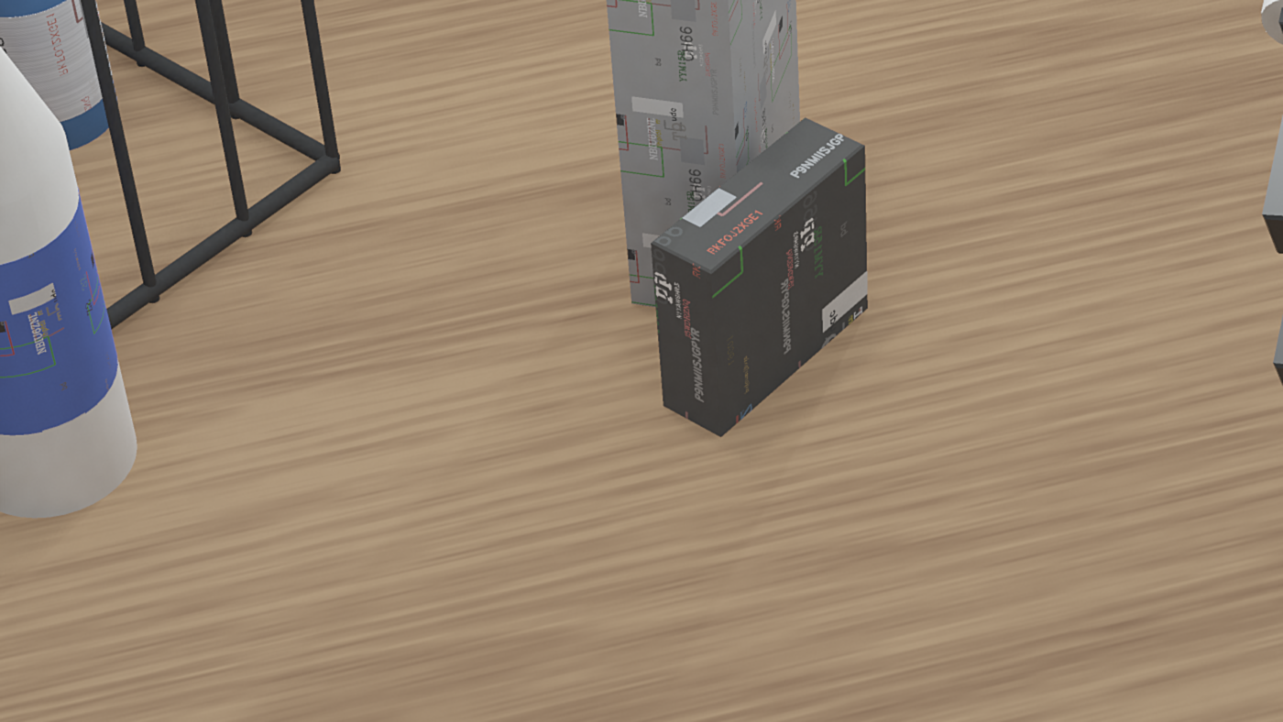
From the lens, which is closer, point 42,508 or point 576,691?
point 576,691

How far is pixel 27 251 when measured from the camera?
40.55 inches

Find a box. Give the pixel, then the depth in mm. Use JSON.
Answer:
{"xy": [761, 276], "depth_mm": 1089}

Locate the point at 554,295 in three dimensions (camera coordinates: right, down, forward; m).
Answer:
(-0.032, -0.024, 1.175)

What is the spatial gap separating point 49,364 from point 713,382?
22.4cm

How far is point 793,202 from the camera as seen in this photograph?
1.086 metres

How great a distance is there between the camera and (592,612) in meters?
1.058

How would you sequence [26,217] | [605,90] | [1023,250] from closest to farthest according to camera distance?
[26,217] → [1023,250] → [605,90]

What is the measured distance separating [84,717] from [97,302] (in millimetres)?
140

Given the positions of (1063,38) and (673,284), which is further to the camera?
(1063,38)

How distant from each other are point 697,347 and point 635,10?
11.7 cm

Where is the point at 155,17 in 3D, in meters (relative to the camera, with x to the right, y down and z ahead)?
(-0.200, -0.141, 1.317)

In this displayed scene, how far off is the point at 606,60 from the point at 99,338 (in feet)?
0.934

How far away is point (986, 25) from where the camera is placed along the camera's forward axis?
127.9cm

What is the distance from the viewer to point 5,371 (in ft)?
3.474

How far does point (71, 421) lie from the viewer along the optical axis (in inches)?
42.59

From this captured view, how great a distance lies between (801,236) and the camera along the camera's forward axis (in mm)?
1099

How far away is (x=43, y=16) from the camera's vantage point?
1.211 meters
